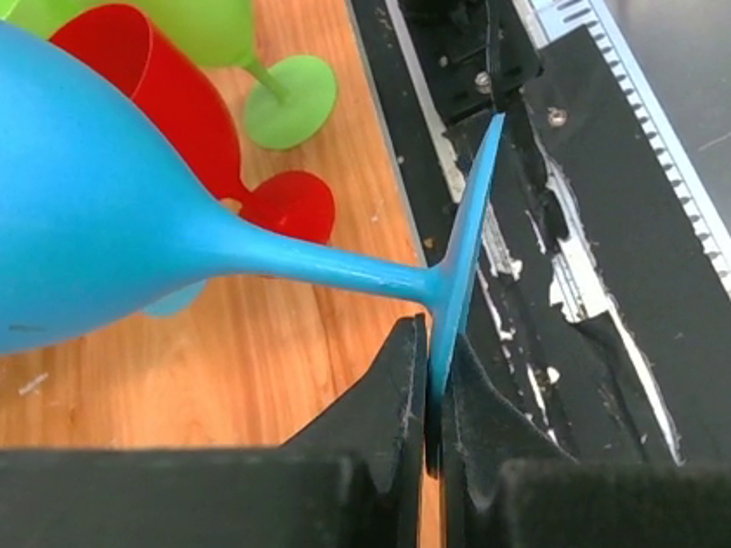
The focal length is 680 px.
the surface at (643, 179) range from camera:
14 inches
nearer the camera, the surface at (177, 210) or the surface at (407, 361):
the surface at (407, 361)
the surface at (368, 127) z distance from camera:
18 inches
